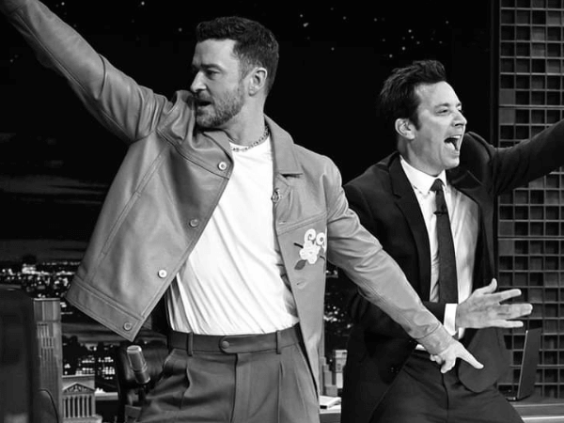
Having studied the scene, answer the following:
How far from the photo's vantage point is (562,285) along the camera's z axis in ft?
28.6

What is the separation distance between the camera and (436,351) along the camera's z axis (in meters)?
6.03

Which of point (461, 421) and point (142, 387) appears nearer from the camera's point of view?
point (461, 421)

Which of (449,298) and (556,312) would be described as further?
(556,312)

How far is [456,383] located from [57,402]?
6.60 ft

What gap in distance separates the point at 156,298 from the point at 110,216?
24 centimetres

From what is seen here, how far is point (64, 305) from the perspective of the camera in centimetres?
912

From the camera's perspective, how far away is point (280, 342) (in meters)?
5.45

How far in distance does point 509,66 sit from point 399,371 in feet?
8.75

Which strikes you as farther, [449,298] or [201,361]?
[449,298]

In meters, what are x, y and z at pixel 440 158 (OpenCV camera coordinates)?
(0.48, -0.16, 6.85)

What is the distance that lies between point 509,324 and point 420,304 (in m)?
0.26

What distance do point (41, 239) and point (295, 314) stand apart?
357 centimetres

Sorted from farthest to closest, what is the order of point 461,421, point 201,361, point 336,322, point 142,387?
1. point 336,322
2. point 142,387
3. point 461,421
4. point 201,361

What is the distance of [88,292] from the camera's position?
521cm

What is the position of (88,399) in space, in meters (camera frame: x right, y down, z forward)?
(-0.76, 0.74, 8.86)

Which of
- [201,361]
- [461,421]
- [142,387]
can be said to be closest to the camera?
[201,361]

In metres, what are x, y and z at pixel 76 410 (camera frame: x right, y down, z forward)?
(-0.80, 0.77, 8.74)

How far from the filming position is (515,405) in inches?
310

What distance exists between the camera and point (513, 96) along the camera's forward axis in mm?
8679

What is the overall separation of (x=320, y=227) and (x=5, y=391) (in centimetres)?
332

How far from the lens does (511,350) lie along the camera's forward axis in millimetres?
8721

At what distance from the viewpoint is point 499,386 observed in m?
8.71
